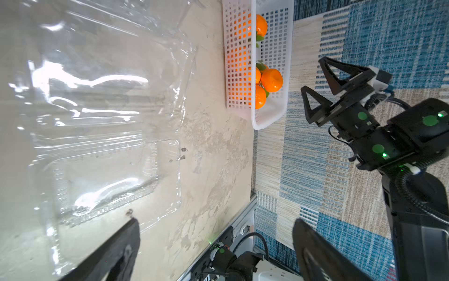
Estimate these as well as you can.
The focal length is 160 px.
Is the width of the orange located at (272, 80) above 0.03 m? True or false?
True

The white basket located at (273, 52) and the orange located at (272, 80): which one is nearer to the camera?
The orange

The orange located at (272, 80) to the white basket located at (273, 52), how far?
5.9 in

